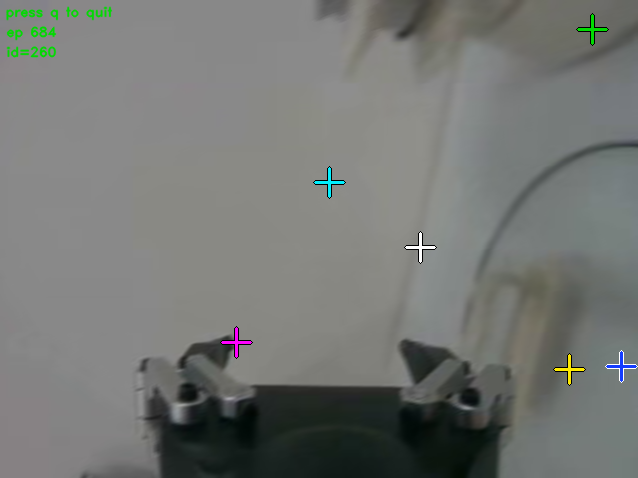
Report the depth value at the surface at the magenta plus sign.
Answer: 68.3cm
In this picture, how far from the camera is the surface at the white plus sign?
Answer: 66.3cm
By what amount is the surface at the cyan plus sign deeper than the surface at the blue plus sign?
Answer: 39.4cm
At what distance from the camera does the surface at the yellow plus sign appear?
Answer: 31.4cm
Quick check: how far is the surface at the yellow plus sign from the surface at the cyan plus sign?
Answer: 43.1cm
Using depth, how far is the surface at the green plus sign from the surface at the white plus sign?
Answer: 40.1cm
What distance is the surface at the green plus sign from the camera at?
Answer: 29.4cm
